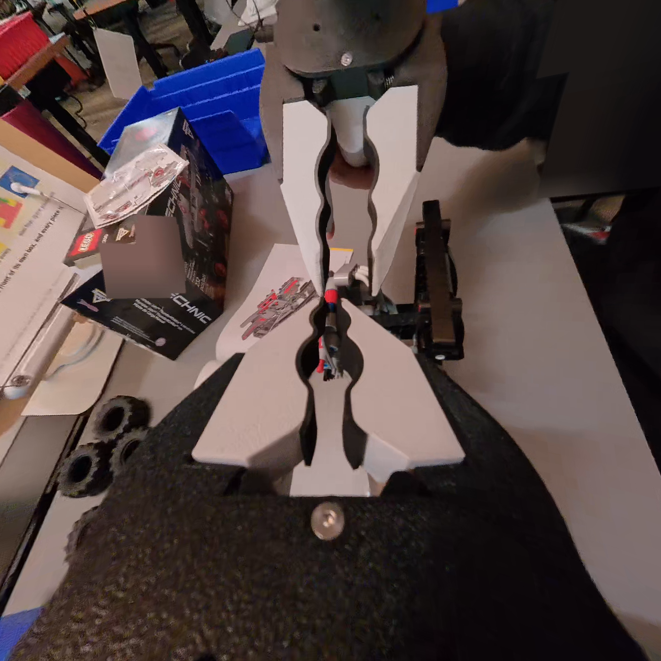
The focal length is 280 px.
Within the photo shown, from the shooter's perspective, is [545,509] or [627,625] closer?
[545,509]

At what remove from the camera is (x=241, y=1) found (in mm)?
1072

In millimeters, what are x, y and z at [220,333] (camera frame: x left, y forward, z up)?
(138, 350, -3)

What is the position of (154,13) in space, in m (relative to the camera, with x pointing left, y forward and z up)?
(2.670, 4.205, 4.805)

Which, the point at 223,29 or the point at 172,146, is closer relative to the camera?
the point at 172,146

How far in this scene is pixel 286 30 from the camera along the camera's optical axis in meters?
0.14

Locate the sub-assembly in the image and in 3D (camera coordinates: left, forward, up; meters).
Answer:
[345,277], at (-0.008, 0.148, 0.028)

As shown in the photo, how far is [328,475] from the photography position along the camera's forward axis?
26.2 cm

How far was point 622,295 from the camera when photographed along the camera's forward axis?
0.26 meters

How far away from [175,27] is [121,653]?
18.987 ft

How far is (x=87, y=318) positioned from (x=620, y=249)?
0.55 meters

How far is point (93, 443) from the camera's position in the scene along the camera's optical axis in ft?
1.04

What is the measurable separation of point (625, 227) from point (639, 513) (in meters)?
0.27

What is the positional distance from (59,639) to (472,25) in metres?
0.34

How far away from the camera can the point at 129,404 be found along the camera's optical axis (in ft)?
1.06

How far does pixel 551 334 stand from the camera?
10.59 inches

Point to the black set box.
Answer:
[171, 250]

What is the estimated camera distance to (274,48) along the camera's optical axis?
0.484 feet

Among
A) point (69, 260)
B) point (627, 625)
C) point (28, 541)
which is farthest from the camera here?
point (28, 541)
